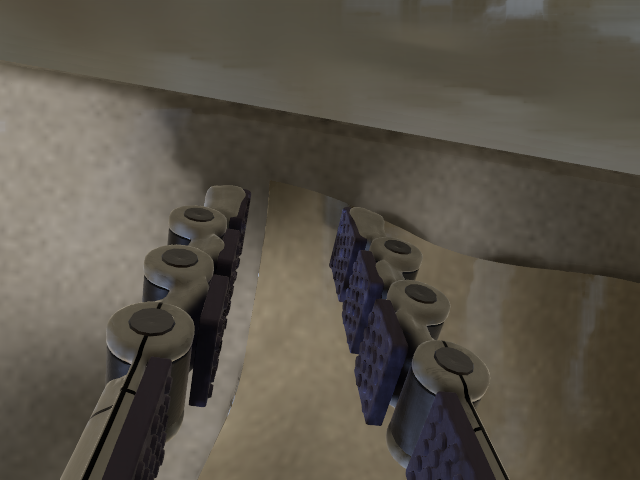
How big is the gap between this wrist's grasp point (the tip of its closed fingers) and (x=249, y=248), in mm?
38

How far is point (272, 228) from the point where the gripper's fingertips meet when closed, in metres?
0.034

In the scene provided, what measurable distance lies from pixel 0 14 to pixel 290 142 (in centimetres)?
22.9

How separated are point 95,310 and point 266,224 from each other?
66mm

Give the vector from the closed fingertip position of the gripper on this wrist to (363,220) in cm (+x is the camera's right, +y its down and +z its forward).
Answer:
(2.1, -1.1, 0.5)

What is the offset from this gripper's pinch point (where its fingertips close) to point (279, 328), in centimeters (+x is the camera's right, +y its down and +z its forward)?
(-0.7, 2.7, 3.4)

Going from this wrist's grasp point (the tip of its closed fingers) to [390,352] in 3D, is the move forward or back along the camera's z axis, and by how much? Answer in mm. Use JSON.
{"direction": "back", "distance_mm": 48}

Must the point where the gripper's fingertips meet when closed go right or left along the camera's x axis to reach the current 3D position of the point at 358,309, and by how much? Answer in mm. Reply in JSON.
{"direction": "right", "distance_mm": 18}

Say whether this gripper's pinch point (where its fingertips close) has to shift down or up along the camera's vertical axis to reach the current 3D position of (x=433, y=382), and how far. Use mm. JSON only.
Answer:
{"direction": "down", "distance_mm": 21}

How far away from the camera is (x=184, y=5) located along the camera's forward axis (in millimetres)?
252

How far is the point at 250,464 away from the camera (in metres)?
0.182

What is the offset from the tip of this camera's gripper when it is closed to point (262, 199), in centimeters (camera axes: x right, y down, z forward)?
(-1.3, -2.0, 3.5)

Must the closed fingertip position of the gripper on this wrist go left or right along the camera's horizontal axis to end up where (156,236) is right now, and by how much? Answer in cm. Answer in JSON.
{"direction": "left", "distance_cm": 4.9}

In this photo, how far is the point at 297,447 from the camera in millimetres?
185

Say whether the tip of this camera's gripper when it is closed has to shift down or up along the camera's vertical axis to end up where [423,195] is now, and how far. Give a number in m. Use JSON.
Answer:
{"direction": "up", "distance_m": 0.022}

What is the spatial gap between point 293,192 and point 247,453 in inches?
3.75

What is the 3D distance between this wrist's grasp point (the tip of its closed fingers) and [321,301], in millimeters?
42

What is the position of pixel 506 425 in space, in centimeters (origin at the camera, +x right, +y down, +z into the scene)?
(7.2, 7.1, 19.6)

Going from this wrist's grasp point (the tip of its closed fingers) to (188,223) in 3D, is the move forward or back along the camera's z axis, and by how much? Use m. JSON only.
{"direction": "back", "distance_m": 0.022}

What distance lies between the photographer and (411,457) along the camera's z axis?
9.8 centimetres
